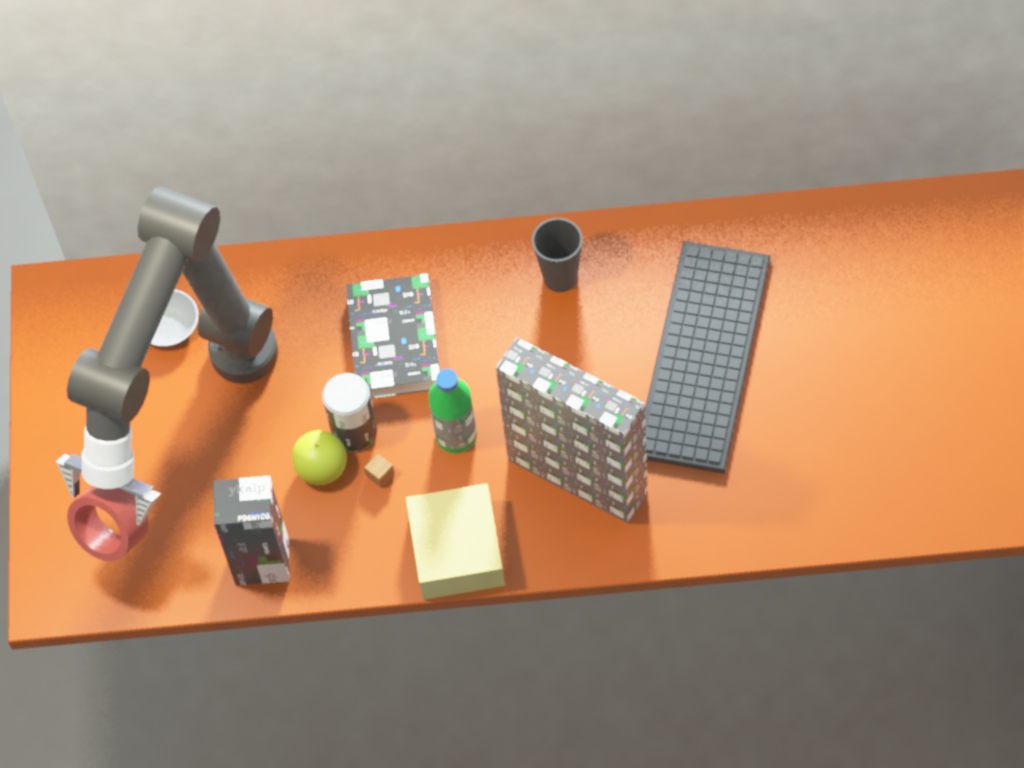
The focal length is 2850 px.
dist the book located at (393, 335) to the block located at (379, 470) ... 0.22 m
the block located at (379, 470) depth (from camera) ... 4.02 m
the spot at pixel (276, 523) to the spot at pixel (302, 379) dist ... 0.33 m
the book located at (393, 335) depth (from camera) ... 4.12 m
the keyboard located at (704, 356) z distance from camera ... 4.09 m
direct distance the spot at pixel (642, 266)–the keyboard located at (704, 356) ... 0.18 m
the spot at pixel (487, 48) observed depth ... 4.35 m
